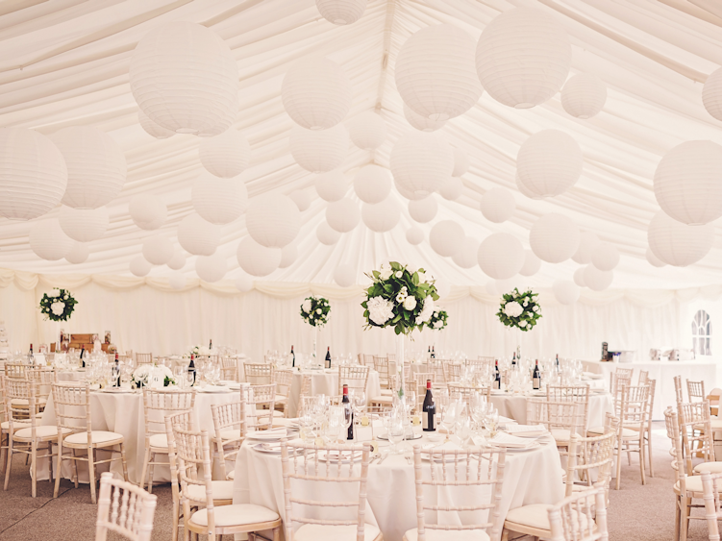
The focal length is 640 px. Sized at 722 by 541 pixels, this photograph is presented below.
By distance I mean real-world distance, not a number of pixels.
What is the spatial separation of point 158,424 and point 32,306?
8927 mm

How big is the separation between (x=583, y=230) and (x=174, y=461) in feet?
21.4

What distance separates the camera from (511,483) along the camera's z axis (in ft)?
12.2

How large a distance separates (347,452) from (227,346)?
11.0 m

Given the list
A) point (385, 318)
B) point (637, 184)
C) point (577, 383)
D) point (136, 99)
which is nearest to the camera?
point (136, 99)

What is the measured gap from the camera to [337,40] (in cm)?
656

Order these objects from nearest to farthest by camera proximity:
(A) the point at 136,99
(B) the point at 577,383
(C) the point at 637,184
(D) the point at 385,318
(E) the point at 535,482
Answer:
(A) the point at 136,99
(E) the point at 535,482
(D) the point at 385,318
(C) the point at 637,184
(B) the point at 577,383

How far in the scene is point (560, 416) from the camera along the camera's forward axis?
618cm

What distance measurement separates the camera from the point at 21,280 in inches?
523

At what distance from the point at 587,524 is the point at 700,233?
304 centimetres

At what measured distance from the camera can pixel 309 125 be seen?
13.0 ft

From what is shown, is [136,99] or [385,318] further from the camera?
[385,318]

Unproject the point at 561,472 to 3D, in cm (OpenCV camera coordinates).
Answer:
(130, 130, 407)

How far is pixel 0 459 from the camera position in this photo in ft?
22.7

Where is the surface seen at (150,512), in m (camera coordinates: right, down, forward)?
(-0.75, 0.86, 2.33)

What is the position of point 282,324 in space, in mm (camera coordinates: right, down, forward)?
(-1810, 1244, 14955)

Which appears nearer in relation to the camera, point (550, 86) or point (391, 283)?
point (550, 86)

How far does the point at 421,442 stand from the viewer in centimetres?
413

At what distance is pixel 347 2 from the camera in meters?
3.14

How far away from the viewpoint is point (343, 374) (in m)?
9.52

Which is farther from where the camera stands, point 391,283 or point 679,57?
point 391,283

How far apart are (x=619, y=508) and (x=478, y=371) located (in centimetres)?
348

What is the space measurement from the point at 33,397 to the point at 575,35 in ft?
18.8
